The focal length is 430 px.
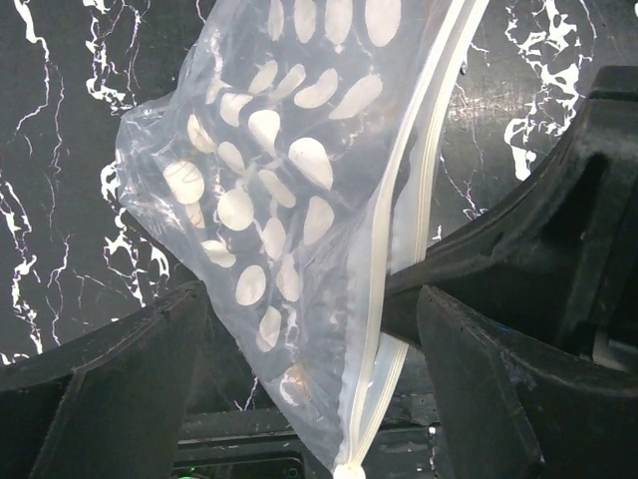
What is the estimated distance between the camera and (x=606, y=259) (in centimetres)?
9.3

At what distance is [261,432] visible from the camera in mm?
367

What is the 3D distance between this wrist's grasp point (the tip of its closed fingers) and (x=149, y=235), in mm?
240

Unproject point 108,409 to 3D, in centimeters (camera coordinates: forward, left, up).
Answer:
(8.2, 4.1, -3.3)

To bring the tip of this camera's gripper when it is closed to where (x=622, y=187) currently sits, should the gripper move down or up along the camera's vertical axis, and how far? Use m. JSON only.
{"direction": "up", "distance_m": 0.029}

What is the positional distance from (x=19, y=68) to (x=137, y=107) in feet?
0.319

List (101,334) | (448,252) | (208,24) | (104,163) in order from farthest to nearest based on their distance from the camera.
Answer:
(104,163) > (208,24) > (448,252) > (101,334)

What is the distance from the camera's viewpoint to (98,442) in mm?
78

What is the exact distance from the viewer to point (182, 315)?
0.126 meters

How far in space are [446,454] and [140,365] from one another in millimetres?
346

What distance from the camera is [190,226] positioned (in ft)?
1.085

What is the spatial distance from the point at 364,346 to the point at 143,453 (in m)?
0.094

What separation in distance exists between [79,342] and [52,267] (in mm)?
310

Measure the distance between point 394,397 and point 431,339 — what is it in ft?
0.823

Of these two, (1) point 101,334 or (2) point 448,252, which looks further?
(2) point 448,252

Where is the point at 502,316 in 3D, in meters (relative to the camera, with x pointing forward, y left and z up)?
(0.128, -0.055, -0.023)

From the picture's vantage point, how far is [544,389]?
69mm

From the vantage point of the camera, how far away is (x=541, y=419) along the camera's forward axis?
0.069m

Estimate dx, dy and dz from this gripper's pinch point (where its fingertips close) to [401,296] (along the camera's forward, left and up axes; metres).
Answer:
(0.010, -0.034, -0.002)

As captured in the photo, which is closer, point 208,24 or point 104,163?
point 208,24

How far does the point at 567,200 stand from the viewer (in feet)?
0.306

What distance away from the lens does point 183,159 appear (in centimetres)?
32.1

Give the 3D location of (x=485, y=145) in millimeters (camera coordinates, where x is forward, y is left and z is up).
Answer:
(331, -128, 72)

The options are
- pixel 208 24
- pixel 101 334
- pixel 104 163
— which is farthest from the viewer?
pixel 104 163

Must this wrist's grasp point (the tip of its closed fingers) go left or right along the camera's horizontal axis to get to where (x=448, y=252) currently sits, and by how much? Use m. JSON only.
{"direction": "right", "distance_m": 0.046}

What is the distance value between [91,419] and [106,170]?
1.010 ft

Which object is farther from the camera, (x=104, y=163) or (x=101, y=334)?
(x=104, y=163)
